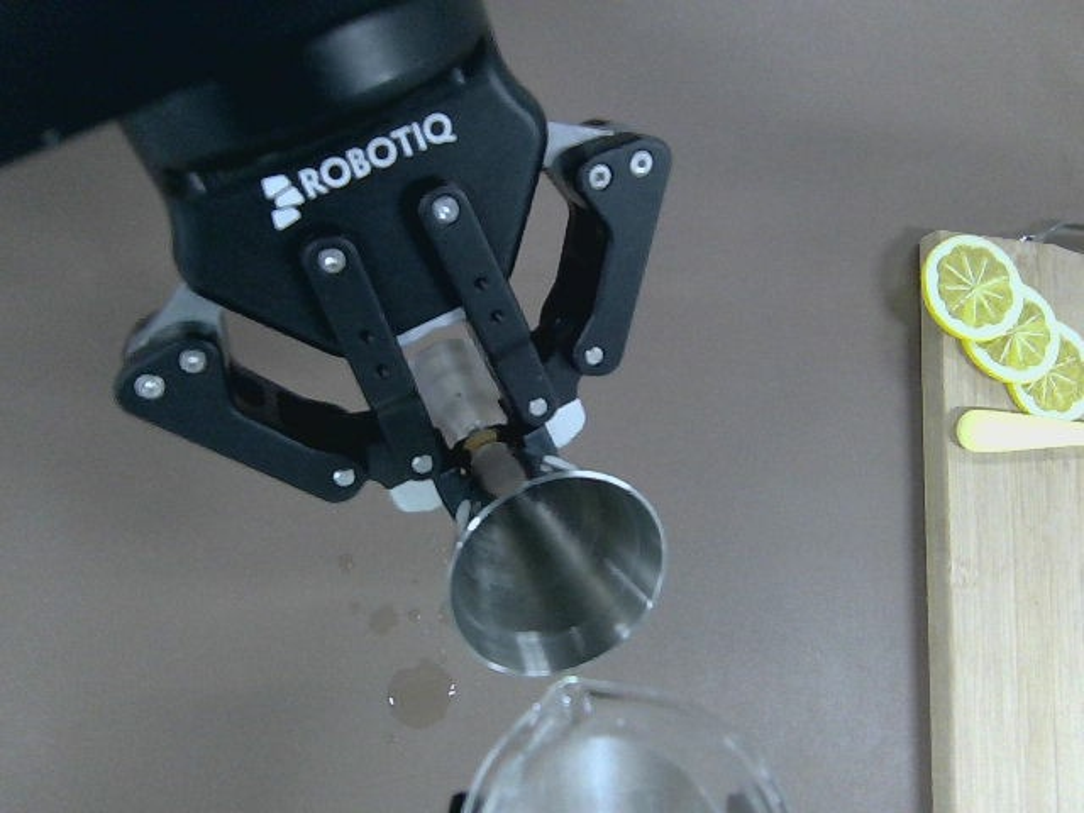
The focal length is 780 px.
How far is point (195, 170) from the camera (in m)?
0.15
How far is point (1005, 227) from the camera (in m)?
0.46
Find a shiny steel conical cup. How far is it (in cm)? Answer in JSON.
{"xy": [559, 563], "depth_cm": 19.0}
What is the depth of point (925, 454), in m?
0.42
